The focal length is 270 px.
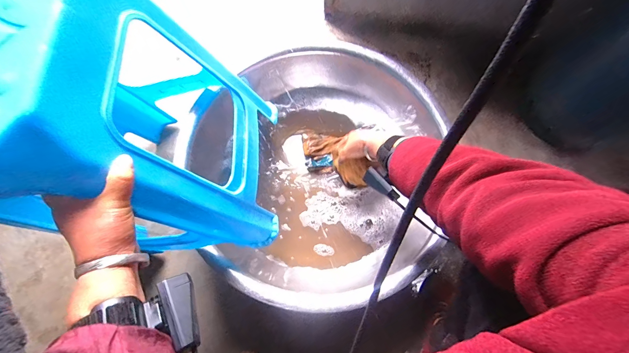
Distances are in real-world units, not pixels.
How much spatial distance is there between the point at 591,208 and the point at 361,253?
0.492m

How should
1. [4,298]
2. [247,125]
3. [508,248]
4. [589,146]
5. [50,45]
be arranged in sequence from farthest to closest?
1. [589,146]
2. [4,298]
3. [247,125]
4. [50,45]
5. [508,248]

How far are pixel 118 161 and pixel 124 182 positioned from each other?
0.024m

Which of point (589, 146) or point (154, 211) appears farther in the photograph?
point (589, 146)

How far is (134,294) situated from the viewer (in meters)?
0.257

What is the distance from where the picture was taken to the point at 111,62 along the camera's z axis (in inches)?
11.65

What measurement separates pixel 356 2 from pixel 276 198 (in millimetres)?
663

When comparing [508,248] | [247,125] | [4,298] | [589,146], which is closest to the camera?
[508,248]

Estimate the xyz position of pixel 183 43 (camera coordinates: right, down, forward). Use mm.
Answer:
(-193, -196, 405)

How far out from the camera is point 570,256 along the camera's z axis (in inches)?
7.23

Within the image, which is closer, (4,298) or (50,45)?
(50,45)

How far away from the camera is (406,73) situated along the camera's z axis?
652mm

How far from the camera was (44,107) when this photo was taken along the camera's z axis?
9.02 inches

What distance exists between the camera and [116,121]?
0.620 metres

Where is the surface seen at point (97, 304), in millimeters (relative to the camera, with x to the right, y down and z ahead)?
(-187, 110, 236)

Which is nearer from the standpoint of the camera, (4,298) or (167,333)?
(167,333)

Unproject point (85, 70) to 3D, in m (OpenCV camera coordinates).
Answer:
(-0.223, -0.104, 0.267)

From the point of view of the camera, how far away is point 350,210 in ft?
2.195

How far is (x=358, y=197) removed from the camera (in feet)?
2.200

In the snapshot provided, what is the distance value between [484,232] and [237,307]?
57.9 cm

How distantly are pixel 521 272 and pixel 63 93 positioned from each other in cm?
40.9

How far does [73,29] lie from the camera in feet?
0.854

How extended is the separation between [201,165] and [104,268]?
375 mm
